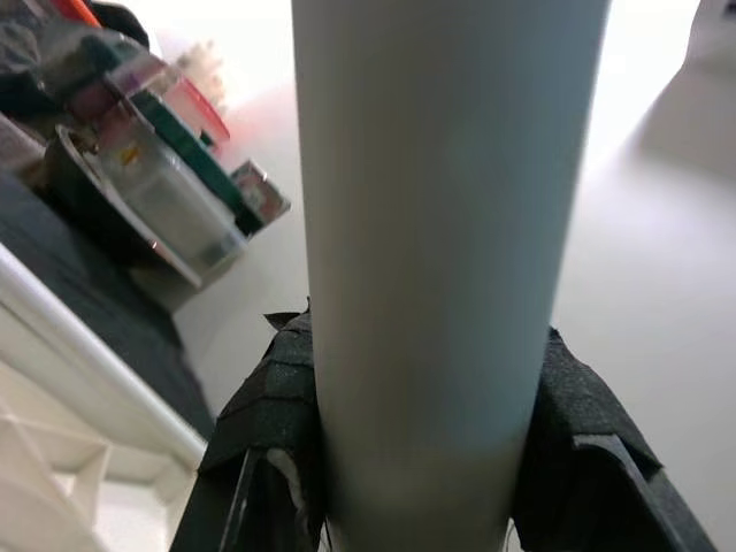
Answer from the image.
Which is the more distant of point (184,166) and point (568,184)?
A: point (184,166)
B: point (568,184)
A
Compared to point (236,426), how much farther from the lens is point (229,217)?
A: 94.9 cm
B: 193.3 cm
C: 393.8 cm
A
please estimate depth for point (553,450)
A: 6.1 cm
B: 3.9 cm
A
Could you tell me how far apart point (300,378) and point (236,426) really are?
1.1 cm.
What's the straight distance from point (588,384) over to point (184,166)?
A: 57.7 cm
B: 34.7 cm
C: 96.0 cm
C
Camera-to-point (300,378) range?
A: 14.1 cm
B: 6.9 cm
B
